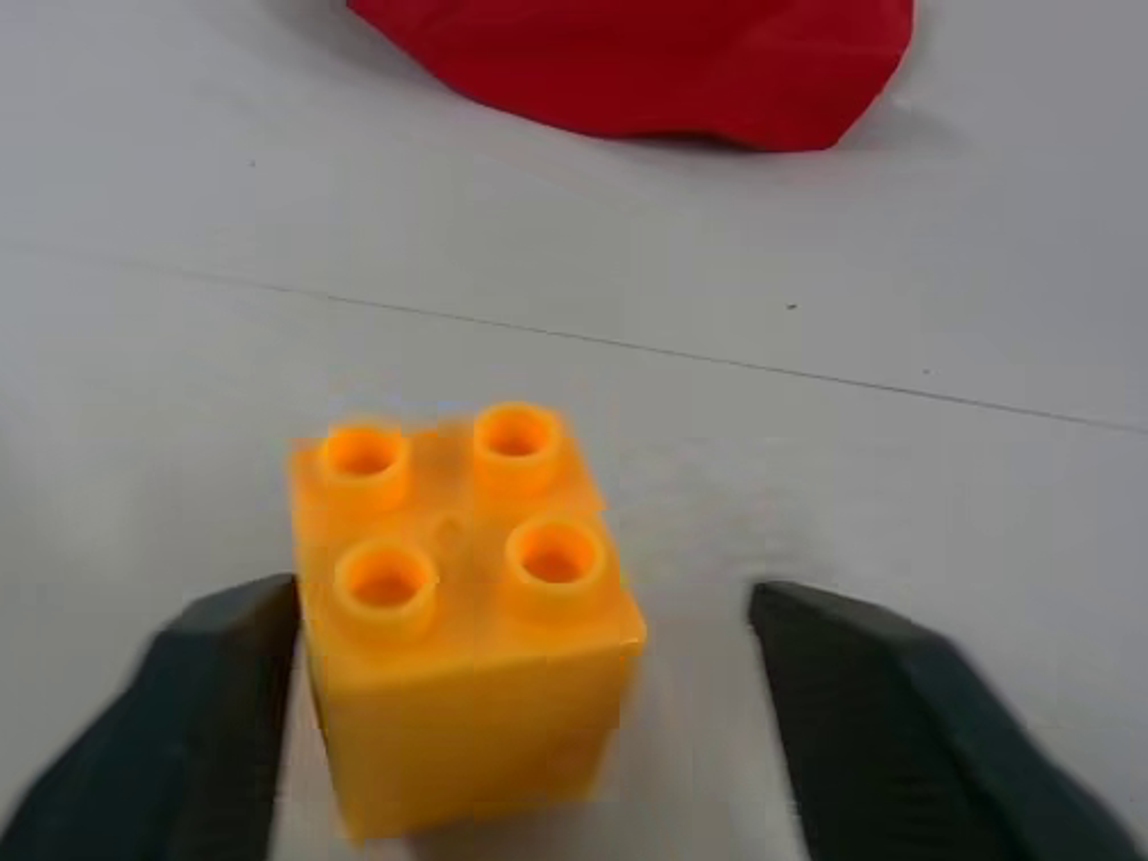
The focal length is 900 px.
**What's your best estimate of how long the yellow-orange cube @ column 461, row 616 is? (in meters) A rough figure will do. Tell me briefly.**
Measured end to end, the yellow-orange cube @ column 461, row 616 is approximately 0.05 meters.

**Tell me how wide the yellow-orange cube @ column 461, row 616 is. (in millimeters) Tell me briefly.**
The width of the yellow-orange cube @ column 461, row 616 is 31 millimeters.

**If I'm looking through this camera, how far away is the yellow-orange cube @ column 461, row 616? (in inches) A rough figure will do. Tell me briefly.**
The camera is separated from the yellow-orange cube @ column 461, row 616 by 3 inches.

